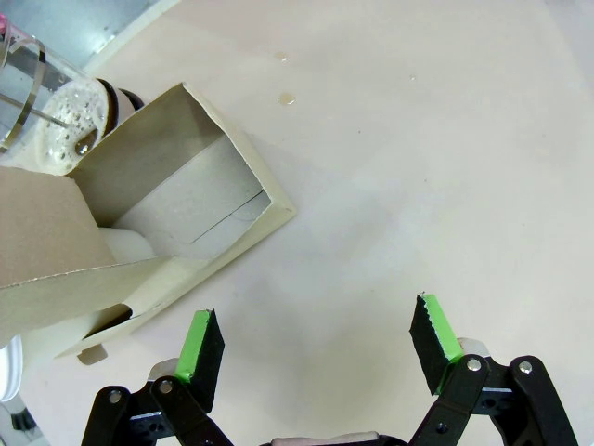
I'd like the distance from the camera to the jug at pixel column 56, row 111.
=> About 17.0 cm.
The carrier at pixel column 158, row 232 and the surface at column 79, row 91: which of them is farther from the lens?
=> The carrier at pixel column 158, row 232.
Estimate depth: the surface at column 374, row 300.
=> About 23.0 cm.
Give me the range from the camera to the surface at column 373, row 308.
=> About 23.0 cm.
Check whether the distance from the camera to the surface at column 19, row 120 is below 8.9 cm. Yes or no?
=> No.
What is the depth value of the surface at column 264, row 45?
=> About 25.4 cm.
